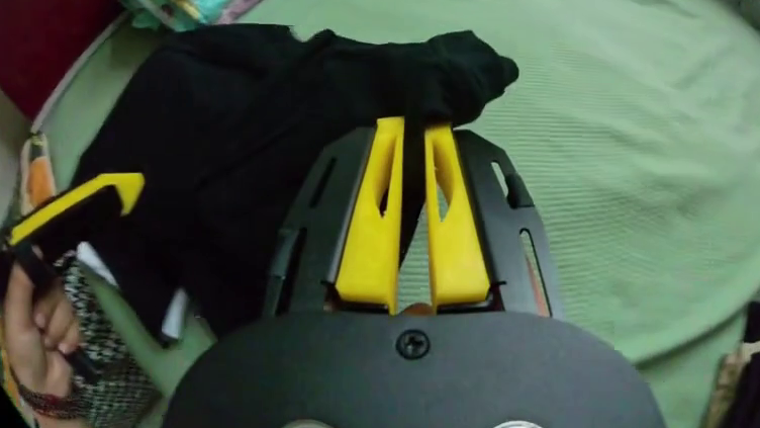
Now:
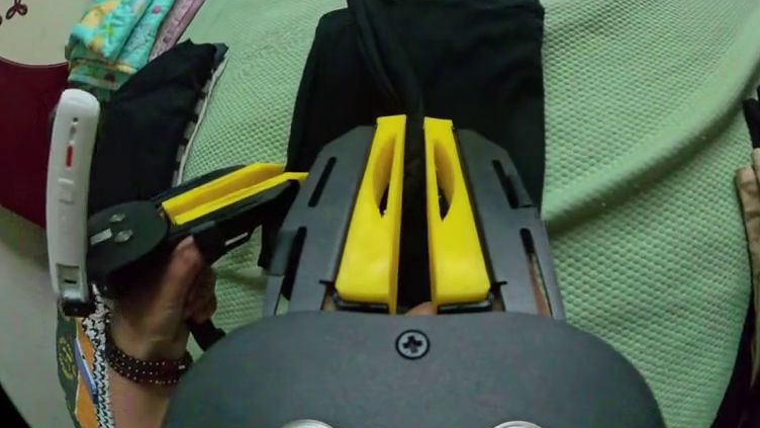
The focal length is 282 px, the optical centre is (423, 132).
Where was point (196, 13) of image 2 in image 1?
out of view
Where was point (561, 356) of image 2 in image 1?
on the gripper
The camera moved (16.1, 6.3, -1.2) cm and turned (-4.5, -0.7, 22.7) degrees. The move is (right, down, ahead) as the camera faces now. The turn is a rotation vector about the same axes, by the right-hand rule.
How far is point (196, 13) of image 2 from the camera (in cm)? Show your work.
In image 1: out of view, so can't triangulate
Depth by eye ≈ 55.1 cm
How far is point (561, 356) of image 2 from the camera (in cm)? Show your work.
In image 1: it moves with the camera, so can't triangulate
Depth by eye ≈ 4.2 cm
